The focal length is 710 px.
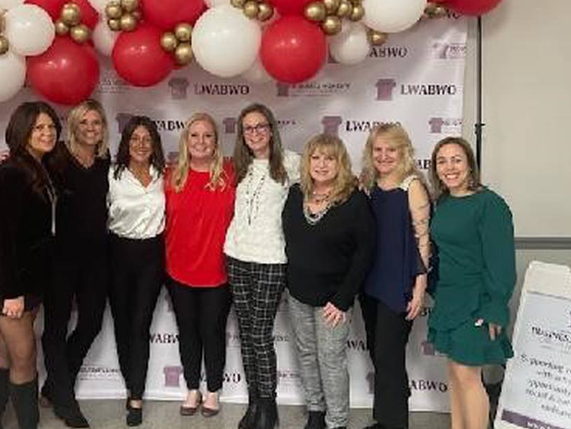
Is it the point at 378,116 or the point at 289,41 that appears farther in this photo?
the point at 378,116

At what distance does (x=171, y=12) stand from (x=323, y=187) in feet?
2.91

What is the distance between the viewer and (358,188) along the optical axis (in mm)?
2739

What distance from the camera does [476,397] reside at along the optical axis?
2.73 metres

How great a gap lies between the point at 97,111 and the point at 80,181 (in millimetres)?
298

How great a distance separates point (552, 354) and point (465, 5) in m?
1.47

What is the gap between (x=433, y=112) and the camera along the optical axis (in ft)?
10.7

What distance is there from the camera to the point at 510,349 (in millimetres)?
2722

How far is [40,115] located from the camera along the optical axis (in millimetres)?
2504

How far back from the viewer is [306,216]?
2728 mm

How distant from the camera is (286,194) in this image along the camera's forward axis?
2.86 m

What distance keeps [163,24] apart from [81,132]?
1.83 feet

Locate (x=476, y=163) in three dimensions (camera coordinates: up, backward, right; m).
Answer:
(0.21, -2.90, 0.76)

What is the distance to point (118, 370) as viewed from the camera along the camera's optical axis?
3340 mm

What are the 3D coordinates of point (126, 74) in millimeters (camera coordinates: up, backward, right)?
(557, -2742, -631)

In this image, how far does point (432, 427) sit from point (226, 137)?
5.13 ft

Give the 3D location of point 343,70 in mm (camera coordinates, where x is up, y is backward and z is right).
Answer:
(659, -3234, 262)

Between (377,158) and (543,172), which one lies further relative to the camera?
(543,172)

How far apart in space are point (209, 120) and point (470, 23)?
1.29 meters

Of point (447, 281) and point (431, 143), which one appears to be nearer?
point (447, 281)

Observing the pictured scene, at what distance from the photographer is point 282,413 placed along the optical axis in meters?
3.26
